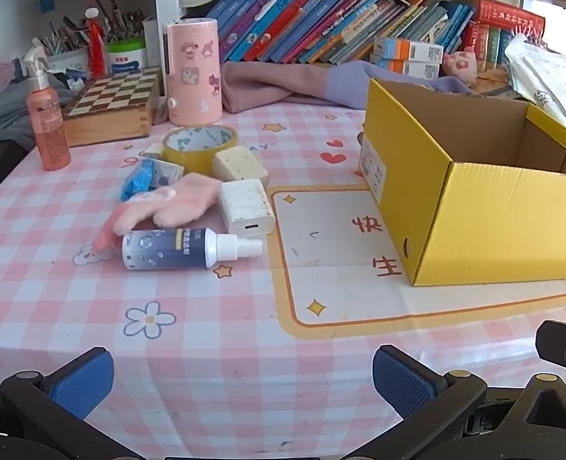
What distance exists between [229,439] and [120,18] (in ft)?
2.99

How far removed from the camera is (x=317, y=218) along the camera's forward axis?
1.331ft

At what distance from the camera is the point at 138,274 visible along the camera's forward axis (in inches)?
12.79

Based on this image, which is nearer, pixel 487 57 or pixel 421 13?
pixel 421 13

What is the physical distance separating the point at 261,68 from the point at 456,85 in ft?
1.32

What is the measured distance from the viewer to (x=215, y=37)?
1.775 feet

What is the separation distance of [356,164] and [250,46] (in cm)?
42.7

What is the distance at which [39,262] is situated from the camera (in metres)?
0.33

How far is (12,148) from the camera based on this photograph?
0.52 metres

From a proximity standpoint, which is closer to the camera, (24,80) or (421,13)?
(24,80)

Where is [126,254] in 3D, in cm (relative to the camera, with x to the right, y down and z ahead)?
(-12.8, 1.9, 31.0)

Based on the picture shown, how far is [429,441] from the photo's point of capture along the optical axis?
0.07 meters

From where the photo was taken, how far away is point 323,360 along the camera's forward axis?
0.27 m

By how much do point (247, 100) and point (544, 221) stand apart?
0.50 meters

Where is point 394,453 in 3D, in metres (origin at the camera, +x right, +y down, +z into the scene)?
(0.021, 0.040, 0.063)

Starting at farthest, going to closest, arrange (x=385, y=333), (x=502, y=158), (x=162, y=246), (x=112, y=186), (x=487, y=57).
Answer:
(x=487, y=57) > (x=502, y=158) > (x=112, y=186) > (x=162, y=246) > (x=385, y=333)

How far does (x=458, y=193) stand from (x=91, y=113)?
506 mm

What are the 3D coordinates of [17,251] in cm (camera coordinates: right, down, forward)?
(-26.6, 1.9, 34.0)

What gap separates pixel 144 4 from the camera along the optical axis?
0.84 meters

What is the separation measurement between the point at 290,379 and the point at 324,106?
0.54 meters

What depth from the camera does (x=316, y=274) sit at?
33.6 centimetres

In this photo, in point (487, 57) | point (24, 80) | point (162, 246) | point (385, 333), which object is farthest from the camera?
point (487, 57)

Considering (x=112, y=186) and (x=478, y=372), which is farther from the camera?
(x=112, y=186)
